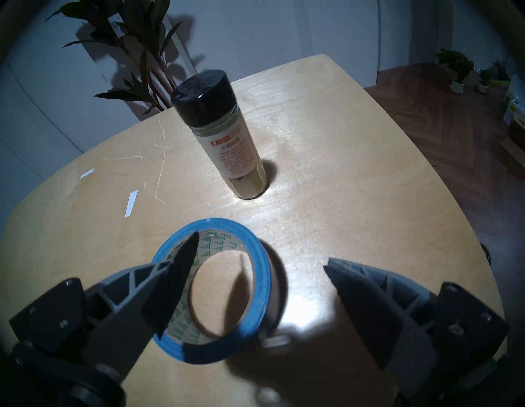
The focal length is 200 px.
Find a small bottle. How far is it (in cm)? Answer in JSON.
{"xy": [205, 101], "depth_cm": 11.8}
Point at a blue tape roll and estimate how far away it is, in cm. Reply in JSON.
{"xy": [216, 351], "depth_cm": 10.6}
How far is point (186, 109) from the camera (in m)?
0.123
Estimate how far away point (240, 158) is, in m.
0.164
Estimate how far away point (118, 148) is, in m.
0.376
